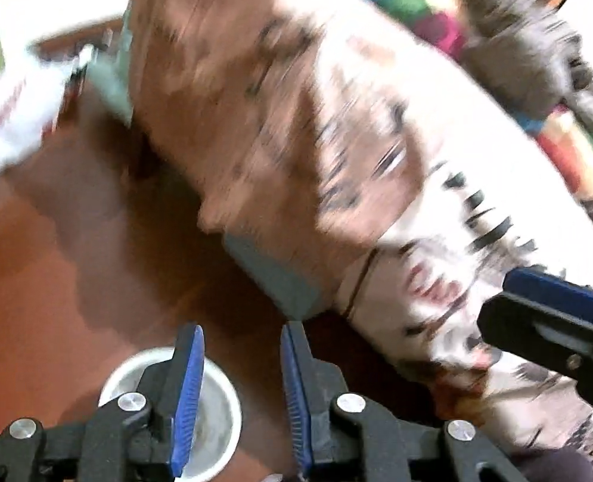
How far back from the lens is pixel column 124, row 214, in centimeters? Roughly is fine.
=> around 70 centimeters
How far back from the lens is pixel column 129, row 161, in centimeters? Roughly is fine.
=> around 69 centimeters
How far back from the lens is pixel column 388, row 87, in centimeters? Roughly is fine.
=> around 43 centimeters
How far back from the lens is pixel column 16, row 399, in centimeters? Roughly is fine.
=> around 44 centimeters
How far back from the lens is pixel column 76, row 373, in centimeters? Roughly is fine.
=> around 52 centimeters
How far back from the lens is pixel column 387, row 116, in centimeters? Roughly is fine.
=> around 39 centimeters
